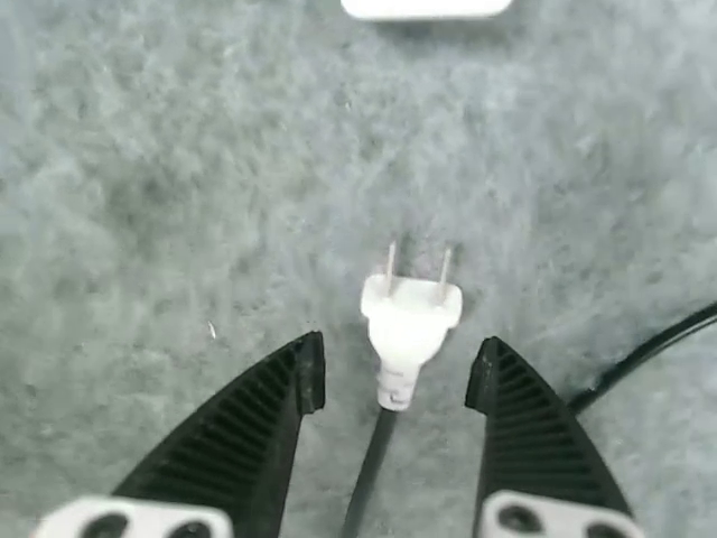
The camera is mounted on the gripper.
Operator: What's the range from the camera to the spot at pixel column 192, row 52?
Robot: 0.107 m
Operator: Is the white two-prong plug at column 410, row 313 less than 0.091 m out from the lens? True or false?
Robot: false
Operator: Let me check the distance from the spot at pixel column 412, row 202 to the white two-prong plug at column 410, row 313.
Robot: 0.029 m
Operator: Quick check: how far is the spot at pixel column 192, row 52 from the spot at pixel column 131, row 260?
Robot: 0.053 m
Operator: I need to know if the spot at pixel column 461, row 181 is closer than 0.2 m to the camera. True or false?
Robot: true
Operator: delta depth the spot at pixel column 146, row 370 vs the spot at pixel column 412, row 202?
Robot: 0.021 m
